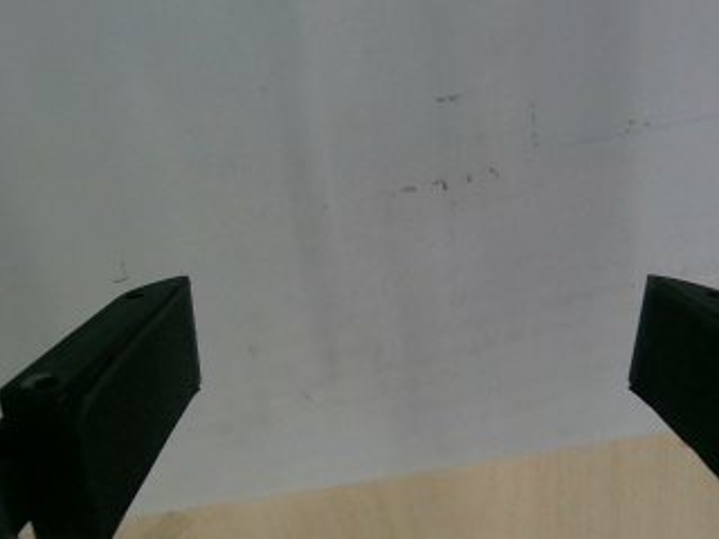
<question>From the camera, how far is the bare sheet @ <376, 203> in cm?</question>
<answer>From the look of it, the bare sheet @ <376, 203> is 16.9 centimeters from the camera.</answer>
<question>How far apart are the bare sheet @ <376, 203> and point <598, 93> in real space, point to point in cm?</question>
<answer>distance from the bare sheet @ <376, 203> to point <598, 93> is roughly 8.2 centimeters</answer>
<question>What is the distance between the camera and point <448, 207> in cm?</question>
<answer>The camera sees point <448, 207> at a depth of 16.9 centimeters.</answer>
